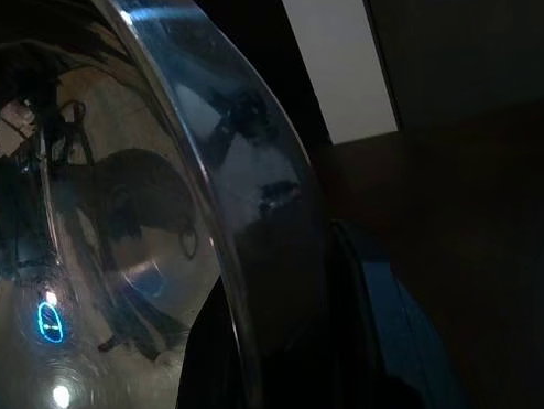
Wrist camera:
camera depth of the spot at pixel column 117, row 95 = 126 millimetres
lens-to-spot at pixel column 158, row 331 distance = 151 millimetres
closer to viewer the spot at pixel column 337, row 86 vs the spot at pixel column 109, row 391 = the spot at pixel column 109, row 391
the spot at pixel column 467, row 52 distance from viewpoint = 871 millimetres
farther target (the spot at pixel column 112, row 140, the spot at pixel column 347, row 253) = the spot at pixel column 112, row 140
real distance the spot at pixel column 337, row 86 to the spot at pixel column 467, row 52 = 257 millimetres
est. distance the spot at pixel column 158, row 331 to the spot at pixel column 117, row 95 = 79 millimetres
